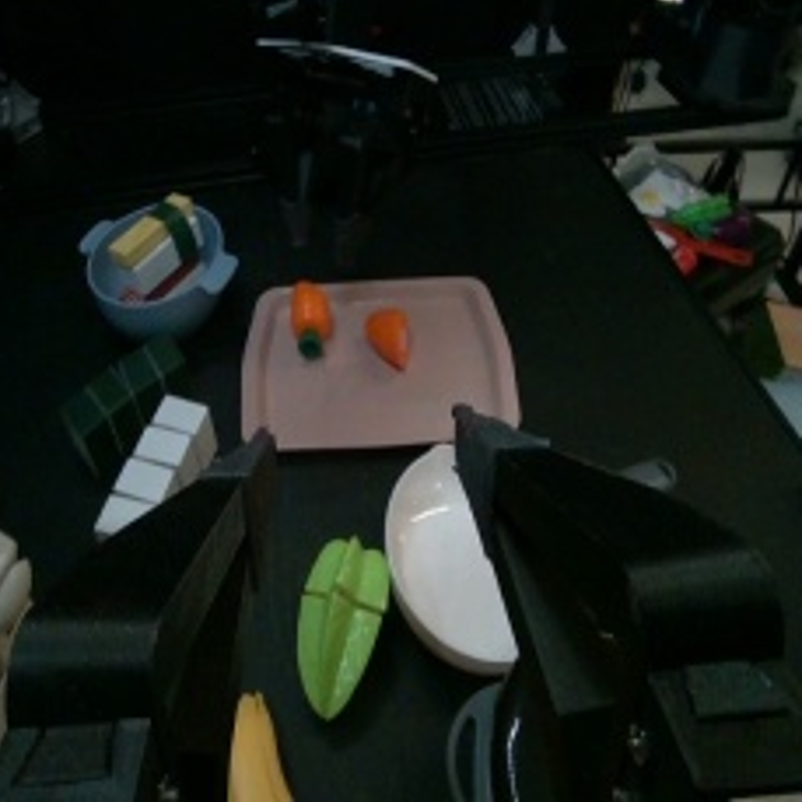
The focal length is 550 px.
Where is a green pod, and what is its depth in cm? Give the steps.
Location: (344, 593)
Edge pixels: (300, 616), (374, 638)
Size in pixels = sqrt((374 - 300)^2 + (638 - 616)^2) = 77 px
Real size: about 4.3 cm
Distance from the camera = focal length * real size / size in pixels = 550 * 4.3 / 77 = 30.7 cm
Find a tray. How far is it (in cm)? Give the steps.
Location: (341, 397)
Edge pixels: (243, 372), (508, 356)
Size in pixels = sqrt((508 - 243)^2 + (372 - 356)^2) = 265 px
Real size: about 21.7 cm
Distance from the camera = focal length * real size / size in pixels = 550 * 21.7 / 265 = 45.0 cm
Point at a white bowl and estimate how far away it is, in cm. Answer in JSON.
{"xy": [446, 586], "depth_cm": 34.0}
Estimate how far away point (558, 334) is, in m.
0.478
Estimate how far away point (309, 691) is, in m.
0.296
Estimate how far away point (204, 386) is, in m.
0.456
